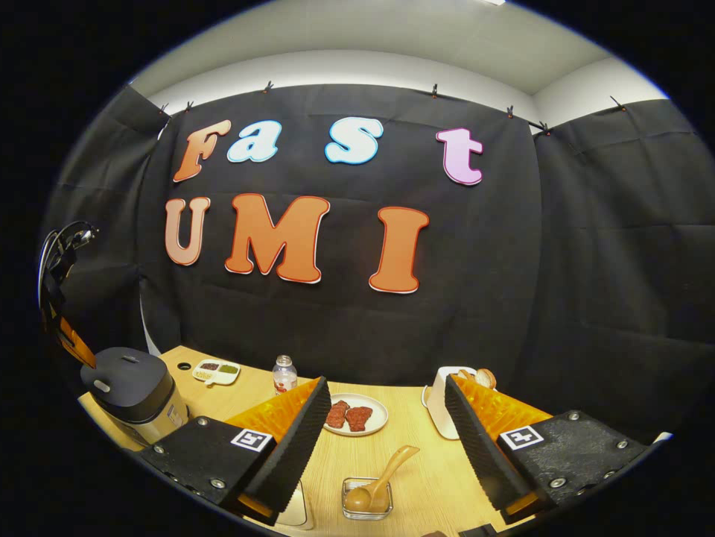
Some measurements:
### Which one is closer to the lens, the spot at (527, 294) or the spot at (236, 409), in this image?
spot at (236, 409)

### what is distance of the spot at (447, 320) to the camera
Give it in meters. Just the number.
0.756

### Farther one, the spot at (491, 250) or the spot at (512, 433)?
spot at (491, 250)

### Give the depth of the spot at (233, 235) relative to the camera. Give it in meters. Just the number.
0.769

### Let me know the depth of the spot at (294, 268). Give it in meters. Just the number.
0.767

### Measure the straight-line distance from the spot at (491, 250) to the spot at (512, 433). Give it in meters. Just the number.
0.817

